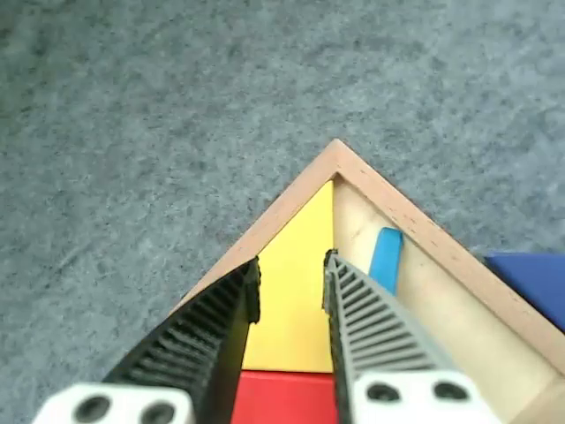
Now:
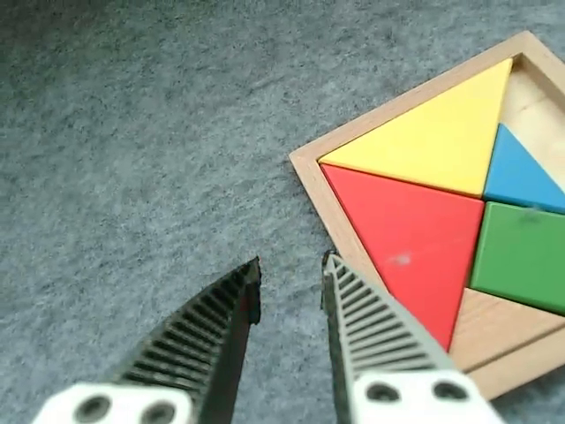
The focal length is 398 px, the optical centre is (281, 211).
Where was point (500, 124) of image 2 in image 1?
hidden
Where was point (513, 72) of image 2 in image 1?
[336, 188]
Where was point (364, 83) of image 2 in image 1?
[182, 233]
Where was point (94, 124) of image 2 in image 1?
out of view
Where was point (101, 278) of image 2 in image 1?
out of view
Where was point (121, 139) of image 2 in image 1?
out of view
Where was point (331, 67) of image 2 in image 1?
[141, 218]
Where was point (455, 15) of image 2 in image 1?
[259, 116]
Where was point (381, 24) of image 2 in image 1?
[181, 146]
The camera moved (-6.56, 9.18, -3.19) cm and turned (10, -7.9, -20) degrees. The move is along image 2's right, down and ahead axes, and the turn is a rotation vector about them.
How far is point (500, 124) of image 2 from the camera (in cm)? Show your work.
Match in image 1: hidden, so can't triangulate
Estimated depth ~ 16.6 cm
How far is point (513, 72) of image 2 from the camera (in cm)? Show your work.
Match in image 1: (336, 188)
Lens distortion: small
With the camera's turn undone = (336, 188) rotated by (-10, 7.9, 20) degrees = (386, 288)
Shift in y = 288 - 72 = 216 px
Pixels from centre = 288 - 211 = 77 px
Depth = (focal length * move down - pixels from centre * move ahead) / shift = (398 * 9.18 - 77 * (-3.19)) / 216 = (3653.64 - (-245.63)) / 216 = 3899.27 / 216 = 18.1 cm
